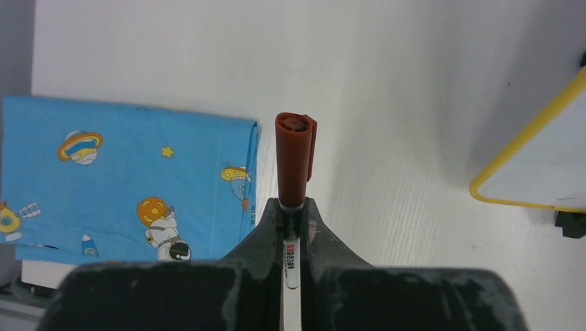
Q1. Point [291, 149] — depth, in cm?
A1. About 9.7 cm.

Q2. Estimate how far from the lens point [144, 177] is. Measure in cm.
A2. Depth: 31.5 cm.

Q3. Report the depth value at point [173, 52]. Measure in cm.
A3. It's roughly 30.8 cm from the lens.

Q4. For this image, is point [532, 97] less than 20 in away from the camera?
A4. yes

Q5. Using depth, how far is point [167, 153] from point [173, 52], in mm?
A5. Roughly 105 mm in a straight line.

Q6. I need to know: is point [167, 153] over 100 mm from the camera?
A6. yes

